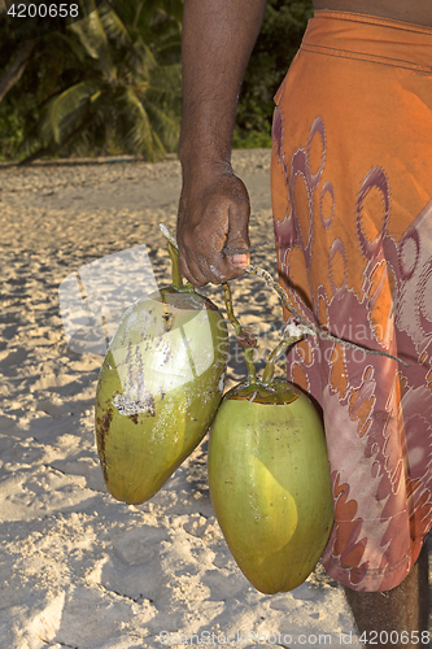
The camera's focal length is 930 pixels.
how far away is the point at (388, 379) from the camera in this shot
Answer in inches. 37.4
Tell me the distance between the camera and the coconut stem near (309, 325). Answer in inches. 33.9
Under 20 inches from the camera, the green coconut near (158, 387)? no
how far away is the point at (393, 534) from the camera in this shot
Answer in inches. 38.9
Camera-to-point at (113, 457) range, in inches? 37.0
